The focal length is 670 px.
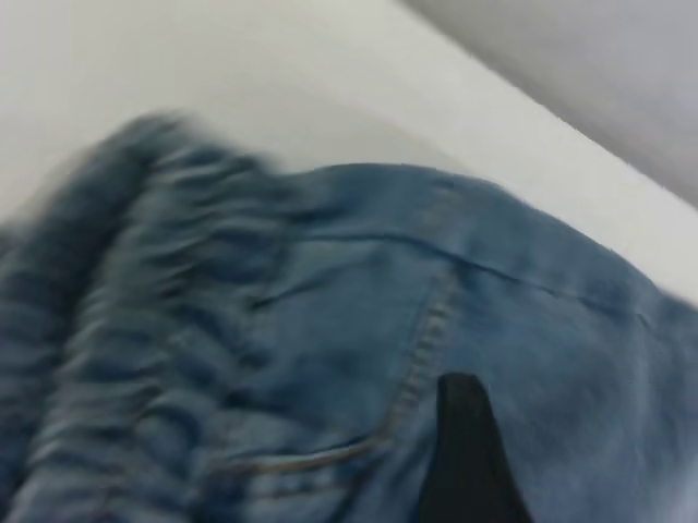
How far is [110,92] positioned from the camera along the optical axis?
0.718 feet

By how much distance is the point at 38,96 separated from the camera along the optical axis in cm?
20.7

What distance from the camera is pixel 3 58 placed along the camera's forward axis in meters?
0.20

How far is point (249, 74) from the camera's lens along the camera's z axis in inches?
9.66

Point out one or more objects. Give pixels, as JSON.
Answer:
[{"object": "back pocket", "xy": [328, 414]}]

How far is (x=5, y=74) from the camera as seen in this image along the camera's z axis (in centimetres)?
20.4

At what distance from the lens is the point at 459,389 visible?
11.7cm

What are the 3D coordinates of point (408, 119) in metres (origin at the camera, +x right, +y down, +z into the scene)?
(0.022, -0.062, 0.278)

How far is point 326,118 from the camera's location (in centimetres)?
25.7

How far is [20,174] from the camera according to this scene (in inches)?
7.81

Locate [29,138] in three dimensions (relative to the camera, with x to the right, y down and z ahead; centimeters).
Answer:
(-9.8, -3.9, 20.3)
